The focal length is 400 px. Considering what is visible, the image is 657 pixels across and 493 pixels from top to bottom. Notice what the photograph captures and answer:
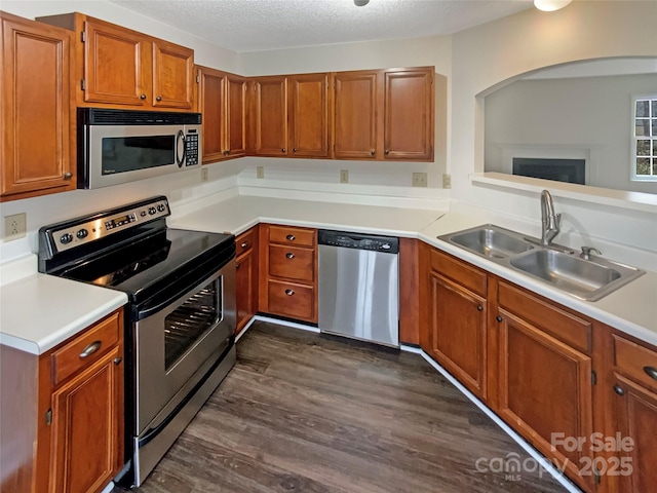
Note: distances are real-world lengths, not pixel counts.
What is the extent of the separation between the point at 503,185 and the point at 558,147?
375 centimetres

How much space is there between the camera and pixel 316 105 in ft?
10.7

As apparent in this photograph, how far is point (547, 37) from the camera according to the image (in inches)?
95.5

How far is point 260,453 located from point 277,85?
273 cm

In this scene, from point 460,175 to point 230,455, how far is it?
8.31 feet

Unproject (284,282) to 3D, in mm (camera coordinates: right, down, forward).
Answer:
(-357, 298, 3314)

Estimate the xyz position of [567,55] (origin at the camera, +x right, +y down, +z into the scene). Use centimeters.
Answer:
(138, -110, 234)

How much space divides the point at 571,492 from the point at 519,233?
1.47 m

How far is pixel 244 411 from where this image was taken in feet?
7.76

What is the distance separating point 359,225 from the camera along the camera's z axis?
2975mm

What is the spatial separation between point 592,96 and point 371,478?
19.1ft

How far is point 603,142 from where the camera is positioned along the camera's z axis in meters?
5.55

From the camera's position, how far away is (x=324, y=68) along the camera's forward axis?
11.5 feet

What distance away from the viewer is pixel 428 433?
7.19 feet

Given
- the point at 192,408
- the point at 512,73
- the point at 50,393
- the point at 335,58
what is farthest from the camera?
the point at 335,58

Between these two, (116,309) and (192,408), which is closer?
(116,309)

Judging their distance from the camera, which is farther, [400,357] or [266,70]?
[266,70]

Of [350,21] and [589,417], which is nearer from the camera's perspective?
[589,417]

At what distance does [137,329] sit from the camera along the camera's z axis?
179 cm

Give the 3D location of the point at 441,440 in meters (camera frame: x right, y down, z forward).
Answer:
(0.60, 1.03, 2.15)

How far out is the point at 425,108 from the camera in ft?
9.70

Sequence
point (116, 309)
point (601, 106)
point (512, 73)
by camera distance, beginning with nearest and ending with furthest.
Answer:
point (116, 309) < point (512, 73) < point (601, 106)

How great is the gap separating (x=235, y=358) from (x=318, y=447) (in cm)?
99
